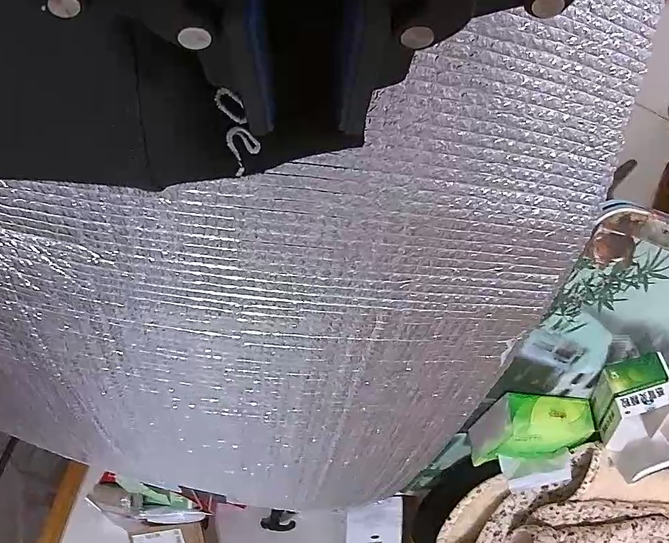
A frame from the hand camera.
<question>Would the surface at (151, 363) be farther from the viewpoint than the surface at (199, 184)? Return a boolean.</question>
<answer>True</answer>
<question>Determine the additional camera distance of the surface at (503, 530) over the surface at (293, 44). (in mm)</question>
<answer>It's 355 mm deeper.</answer>
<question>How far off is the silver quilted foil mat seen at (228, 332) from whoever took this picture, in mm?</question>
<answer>Roughly 201 mm.</answer>
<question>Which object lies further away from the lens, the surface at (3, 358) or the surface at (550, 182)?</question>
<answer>That's the surface at (3, 358).</answer>
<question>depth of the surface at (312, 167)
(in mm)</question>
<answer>It's roughly 143 mm from the lens.</answer>
